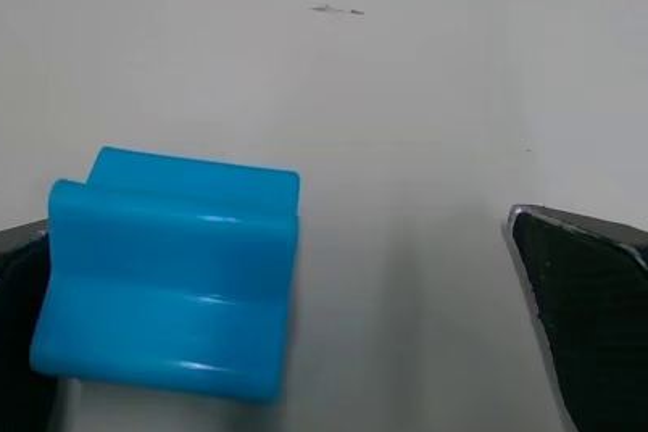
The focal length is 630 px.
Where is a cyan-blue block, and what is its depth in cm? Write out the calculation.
Location: (166, 274)
Edge pixels: (51, 257), (292, 289)
Size in pixels = sqrt((292 - 51)**2 + (289 - 257)**2) = 243 px
True size ~ 3.0 cm
Distance from the camera = focal length * true size / size in pixels = 630 * 3.0 / 243 = 7.8 cm
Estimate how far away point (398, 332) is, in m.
0.10
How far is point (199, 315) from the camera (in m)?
0.08
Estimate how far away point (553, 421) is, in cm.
8.8
